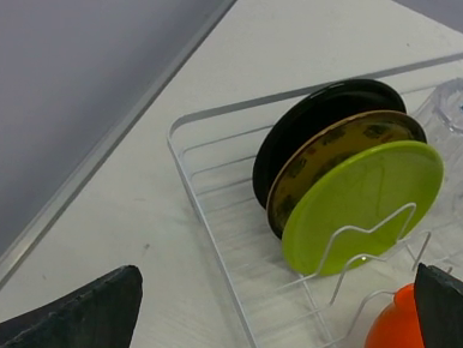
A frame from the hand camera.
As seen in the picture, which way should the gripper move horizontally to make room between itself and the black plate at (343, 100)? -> left
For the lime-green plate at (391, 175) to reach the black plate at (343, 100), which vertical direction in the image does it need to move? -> up
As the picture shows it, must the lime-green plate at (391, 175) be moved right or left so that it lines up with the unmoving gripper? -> left
